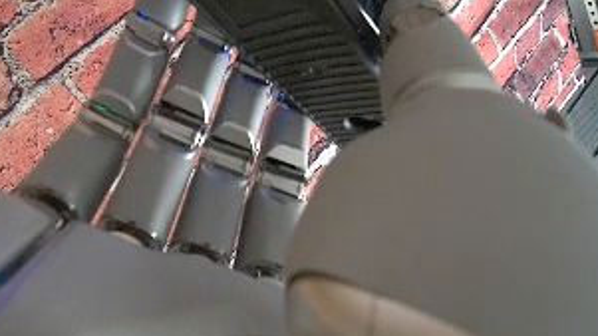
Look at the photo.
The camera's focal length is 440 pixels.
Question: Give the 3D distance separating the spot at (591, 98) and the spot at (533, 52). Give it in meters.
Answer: 1.16 meters.

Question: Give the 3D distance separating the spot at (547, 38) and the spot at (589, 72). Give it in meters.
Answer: 1.25 meters.

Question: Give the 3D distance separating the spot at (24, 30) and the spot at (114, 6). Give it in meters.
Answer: 0.11 meters.

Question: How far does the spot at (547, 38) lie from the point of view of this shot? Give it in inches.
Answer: 41 inches.

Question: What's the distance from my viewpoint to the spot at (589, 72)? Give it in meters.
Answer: 2.07 meters.

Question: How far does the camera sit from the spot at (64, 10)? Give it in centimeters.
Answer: 49 centimeters.

